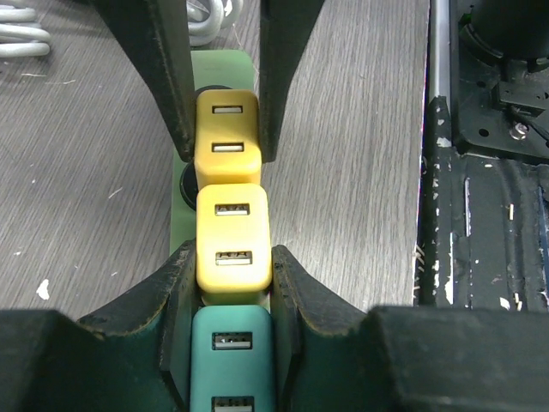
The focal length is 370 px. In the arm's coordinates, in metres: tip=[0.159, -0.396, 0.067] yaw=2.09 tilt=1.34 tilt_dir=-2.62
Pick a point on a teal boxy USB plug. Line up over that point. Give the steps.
Teal boxy USB plug: at (232, 365)
Where the gripper would land: (232, 252)
Error right in the image ~ 0.001 m
Error up in the image ~ -0.043 m
Image right, in the arm's axes = (cos(yaw), sin(yaw)) = (cos(2.09), sin(2.09)) = (-0.496, 0.868)
Image up, in the arm's axes = (-sin(yaw), cos(yaw)) = (-0.868, -0.496)
Move = error right * image right + error up * image up = 0.001 * (-0.496, 0.868) + (-0.043) * (-0.868, -0.496) = (0.037, 0.022) m
New position = tip + move = (0.159, -0.396) + (0.037, 0.022) = (0.196, -0.374) m
Length of the move = sqrt(0.037**2 + 0.022**2) = 0.043 m
Already lined up (within 0.02 m)? 0.043 >= 0.02, so no
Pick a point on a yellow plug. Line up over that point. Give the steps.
Yellow plug: at (227, 154)
Where the gripper would land: (232, 252)
Error right in the image ~ -0.002 m
Error up in the image ~ 0.029 m
Image right, in the arm's axes = (cos(yaw), sin(yaw)) = (cos(2.09), sin(2.09)) = (-0.496, 0.868)
Image up, in the arm's axes = (-sin(yaw), cos(yaw)) = (-0.868, -0.496)
Move = error right * image right + error up * image up = -0.002 * (-0.496, 0.868) + 0.029 * (-0.868, -0.496) = (-0.024, -0.016) m
New position = tip + move = (0.159, -0.396) + (-0.024, -0.016) = (0.135, -0.412) m
Length of the move = sqrt((-0.024)**2 + (-0.016)**2) = 0.029 m
Already lined up (within 0.02 m)? 0.029 >= 0.02, so no
